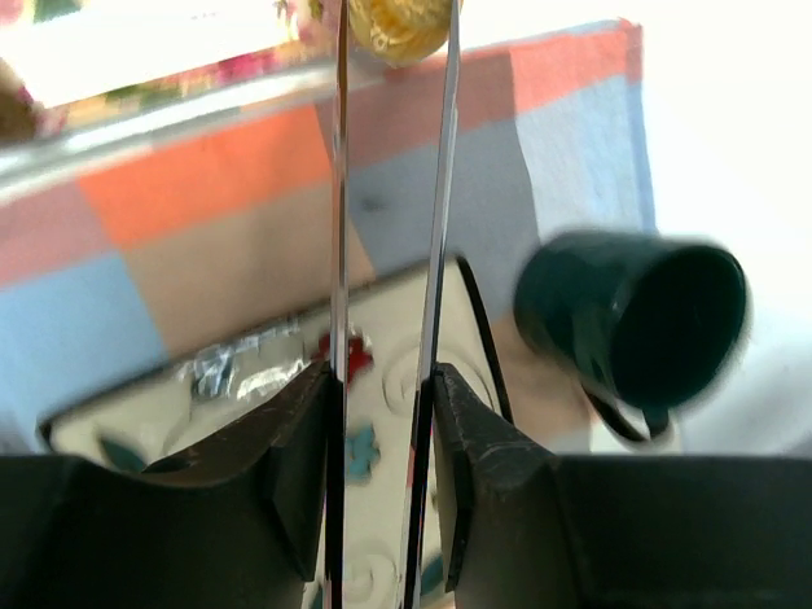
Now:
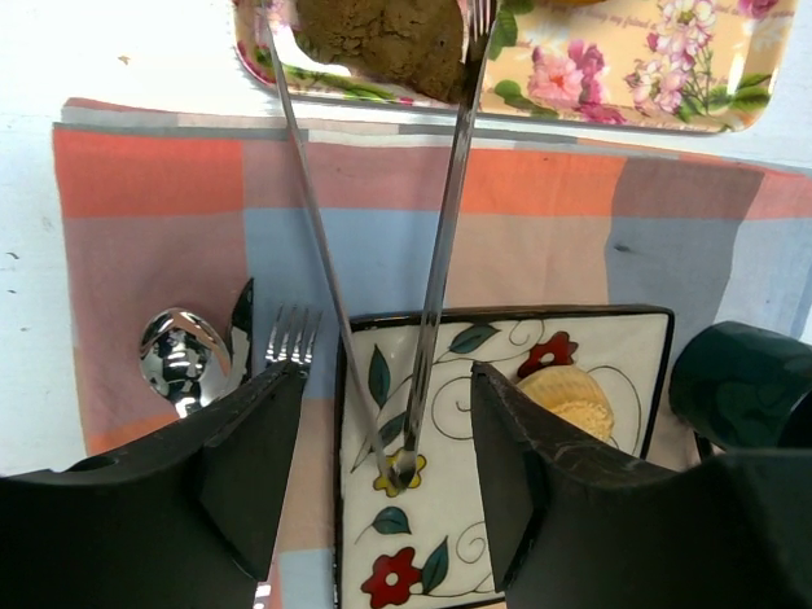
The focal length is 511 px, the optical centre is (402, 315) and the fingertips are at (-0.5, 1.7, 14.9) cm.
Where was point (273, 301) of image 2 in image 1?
out of view
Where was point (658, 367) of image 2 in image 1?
[475, 320]
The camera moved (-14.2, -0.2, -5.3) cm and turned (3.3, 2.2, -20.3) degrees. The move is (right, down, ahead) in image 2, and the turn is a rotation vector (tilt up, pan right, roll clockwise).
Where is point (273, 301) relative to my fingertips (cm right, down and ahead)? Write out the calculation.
In image 1: out of view, so can't triangulate
Depth ≈ 25.7 cm
Right of the camera = (x − centre x) × depth / focal length = (273 − 402) × 25.7 / 511 = -6.5 cm
Down from the camera = (y − centre y) × depth / focal length = (301 − 315) × 25.7 / 511 = -0.7 cm
From the fingertips = (right, down, depth) − fingertips = (-6.5, -0.7, 25.7) − (-0.5, 1.7, 14.9) = (-6.0, -2.4, 10.8) cm
Between the fingers? no
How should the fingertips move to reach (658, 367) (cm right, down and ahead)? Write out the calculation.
In image 1: (475, 320)
Lens distortion: small
With the camera's turn undone = (475, 320) rotated by (-3.3, -2.2, 20.3) degrees = (444, 370)
Parallax in x = 444 − 658 = -214 px
Pixels from centre = 444 − 402 = 42 px
Depth = (focal length × move right − pixels from centre × move ahead) / parallax = (511 × (-14.2) − 42 × (-5.3)) / (-214) = (-7256.2 − (-222.6)) / (-214) = -7033.6 / (-214) = 32.9 cm
Right of the camera ≈ 16.7 cm
Down from the camera ≈ 3.3 cm
From the fingertips = (right, down, depth) − fingertips = (16.7, 3.3, 32.9) − (-0.5, 1.7, 14.9) = (17.2, 1.6, 18.0) cm
Between the fingers? no
